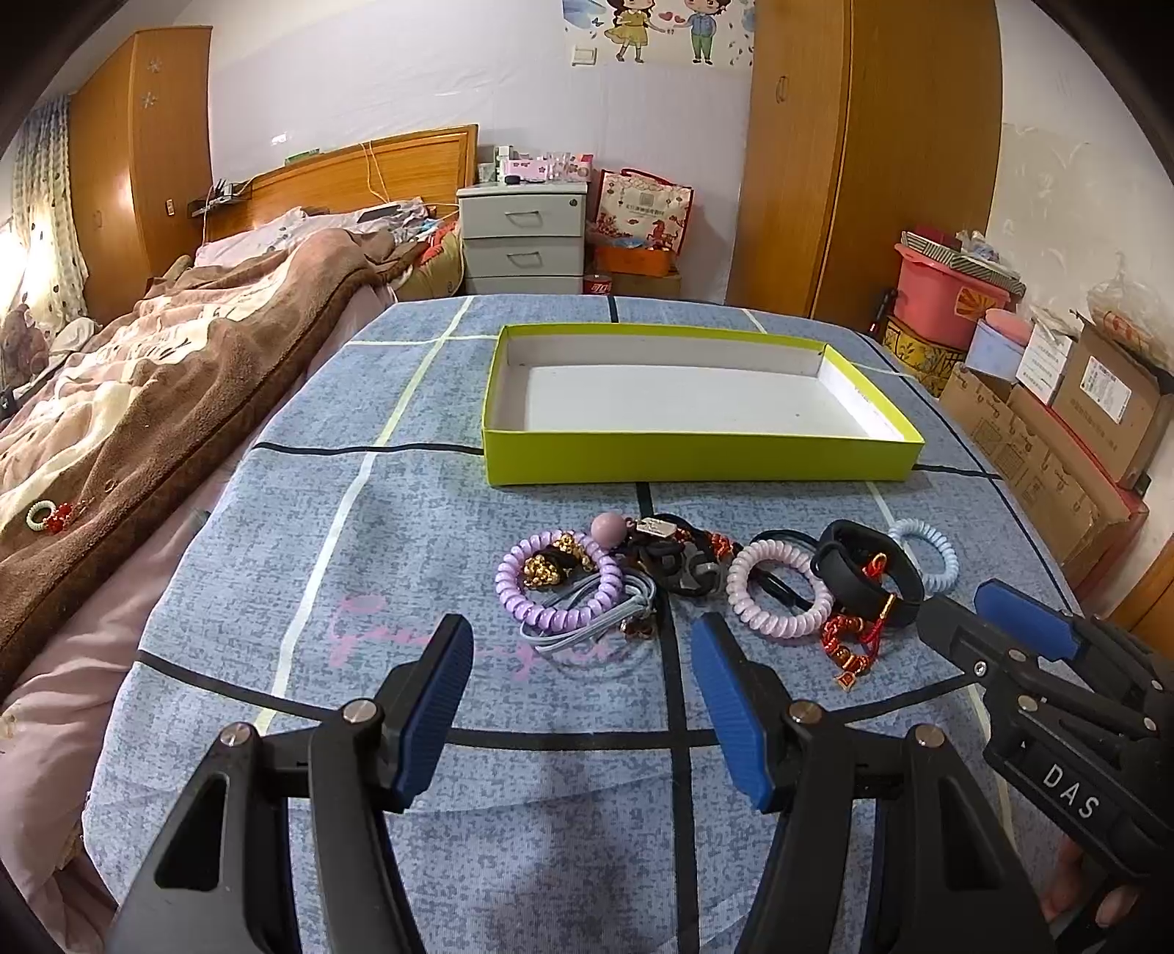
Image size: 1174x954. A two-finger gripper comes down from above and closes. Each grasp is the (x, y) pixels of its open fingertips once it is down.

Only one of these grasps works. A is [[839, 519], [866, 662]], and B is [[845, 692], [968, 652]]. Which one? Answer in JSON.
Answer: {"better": "A", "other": "misses"}

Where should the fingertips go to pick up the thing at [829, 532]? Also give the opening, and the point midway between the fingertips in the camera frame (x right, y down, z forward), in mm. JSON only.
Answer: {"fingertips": [[806, 523], [868, 660]], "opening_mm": 80, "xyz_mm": [117, 37, 181]}

